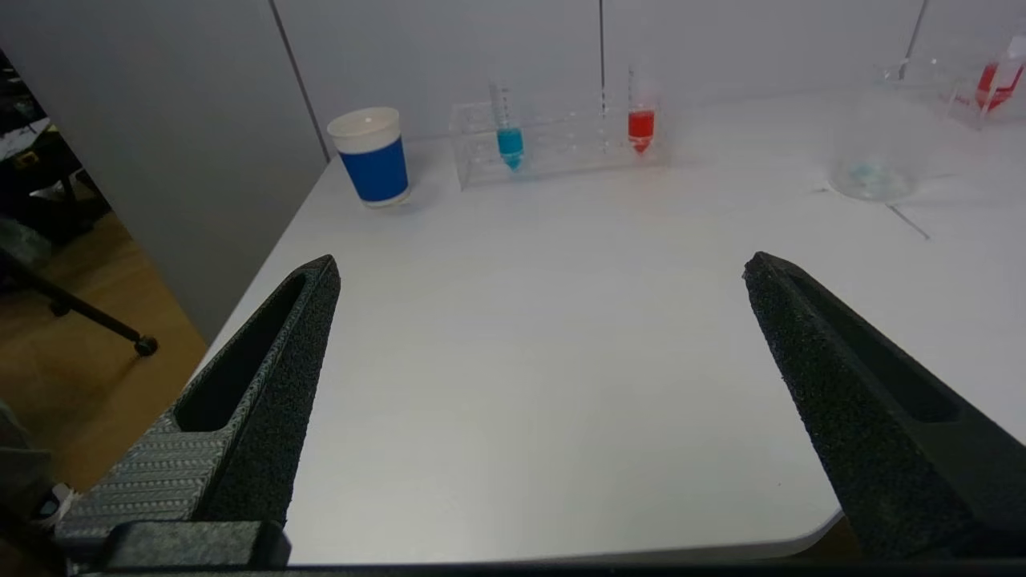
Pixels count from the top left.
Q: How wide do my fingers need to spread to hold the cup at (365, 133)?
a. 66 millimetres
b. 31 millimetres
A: a
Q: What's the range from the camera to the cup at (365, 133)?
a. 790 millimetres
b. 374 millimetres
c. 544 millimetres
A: c
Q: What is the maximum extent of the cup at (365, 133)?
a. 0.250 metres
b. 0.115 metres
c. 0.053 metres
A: b
